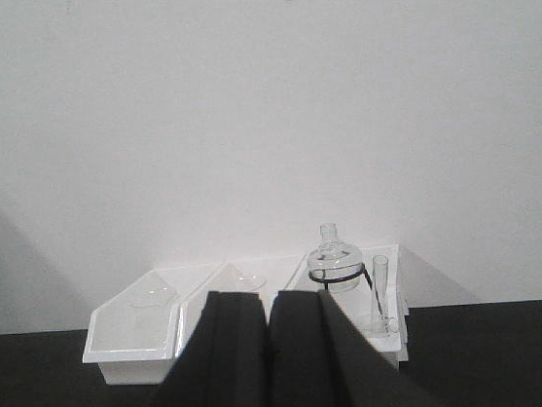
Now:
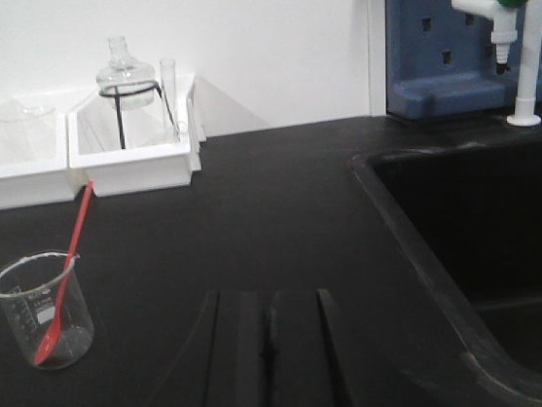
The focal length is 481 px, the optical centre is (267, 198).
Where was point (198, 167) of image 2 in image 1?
[406, 358]
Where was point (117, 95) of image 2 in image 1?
[325, 281]
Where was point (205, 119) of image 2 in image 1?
[408, 291]
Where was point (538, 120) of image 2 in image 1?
out of view
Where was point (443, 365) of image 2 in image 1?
out of view
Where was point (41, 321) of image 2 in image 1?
out of view
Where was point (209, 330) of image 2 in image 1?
on the gripper
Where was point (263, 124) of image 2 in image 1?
[473, 298]
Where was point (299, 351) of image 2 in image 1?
on the gripper
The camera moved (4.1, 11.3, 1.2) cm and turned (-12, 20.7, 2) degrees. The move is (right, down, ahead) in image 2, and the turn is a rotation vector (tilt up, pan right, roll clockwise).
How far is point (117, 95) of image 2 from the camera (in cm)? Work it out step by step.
Match in image 1: (325, 281)
Lens distortion: small
With the camera's turn undone = (325, 281) rotated by (12, -20.7, -2) degrees = (150, 180)
Disparity in y = 180 - 95 = 85 px
Pixels from centre = 180 - 198 = -18 px
Depth = (focal length · move down - pixels from centre · move ahead) / disparity = (481 · 11.3 - (-18) · 1.2) / 85 = (5435.3 - (-21.6)) / 85 = 5456.9 / 85 = 64.2 cm
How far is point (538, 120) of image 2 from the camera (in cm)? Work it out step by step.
Match in image 1: out of view, so can't triangulate
Estimated depth ≈ 70.7 cm
